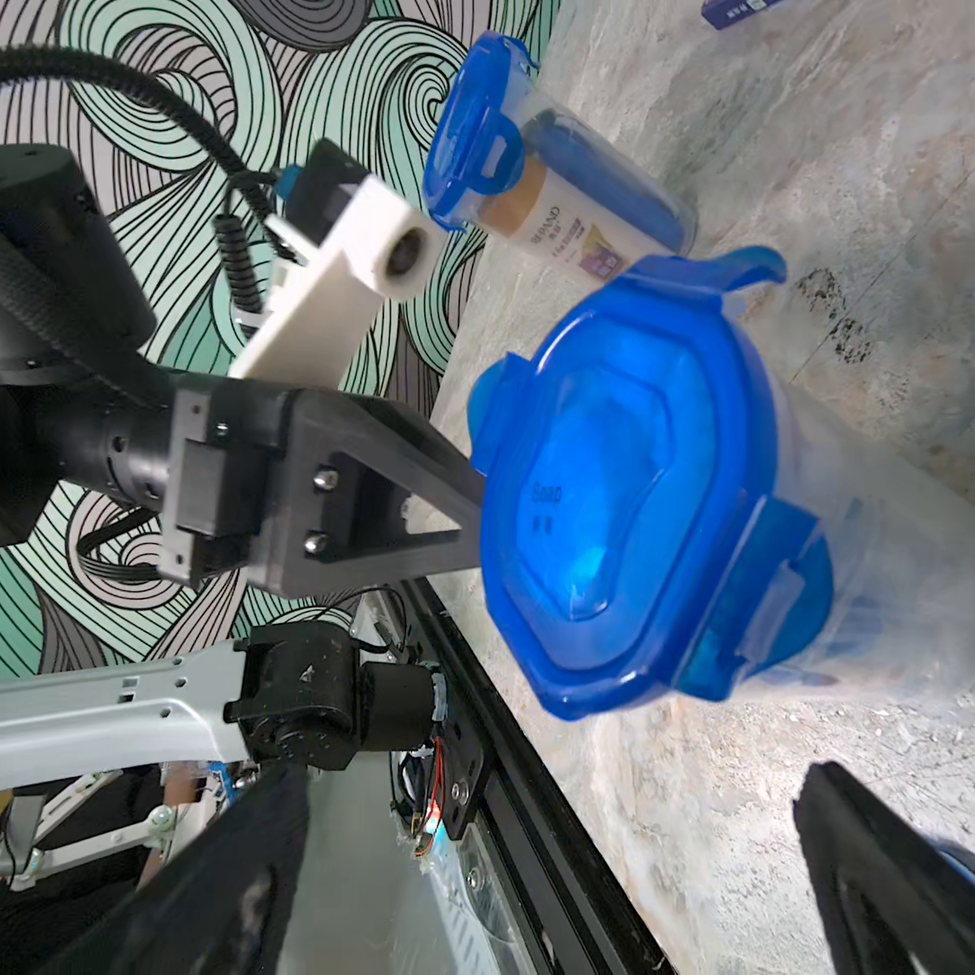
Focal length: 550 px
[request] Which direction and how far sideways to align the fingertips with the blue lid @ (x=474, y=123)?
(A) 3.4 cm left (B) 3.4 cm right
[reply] A
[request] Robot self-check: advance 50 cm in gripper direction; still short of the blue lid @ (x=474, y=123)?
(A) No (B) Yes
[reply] A
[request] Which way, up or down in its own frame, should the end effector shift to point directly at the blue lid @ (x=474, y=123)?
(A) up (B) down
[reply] A
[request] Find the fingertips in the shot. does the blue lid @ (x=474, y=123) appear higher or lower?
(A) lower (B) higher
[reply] B
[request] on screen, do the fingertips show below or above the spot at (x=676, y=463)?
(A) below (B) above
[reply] A
